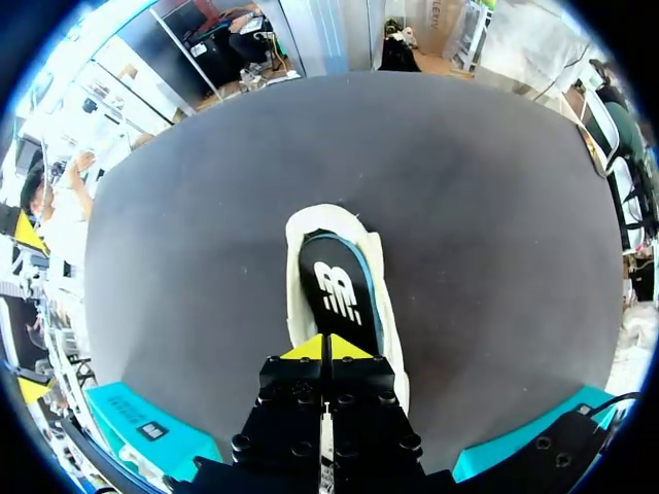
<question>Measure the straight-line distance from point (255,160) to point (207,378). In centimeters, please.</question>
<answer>34</answer>
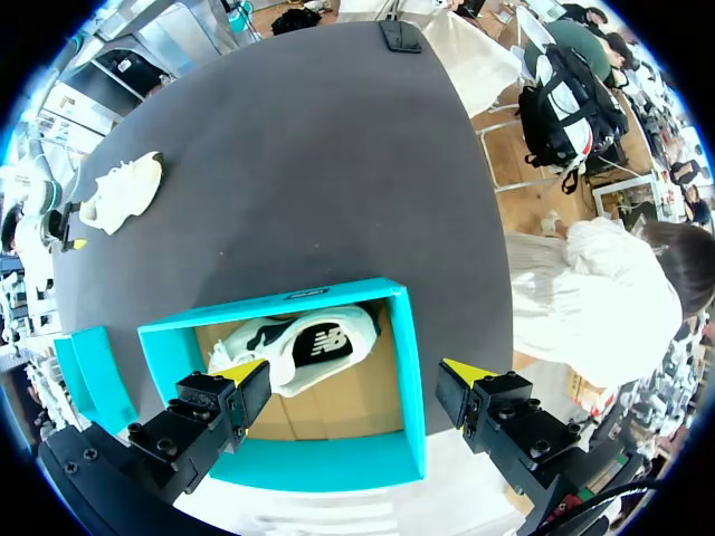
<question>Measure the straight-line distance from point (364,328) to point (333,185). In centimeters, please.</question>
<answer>23</answer>
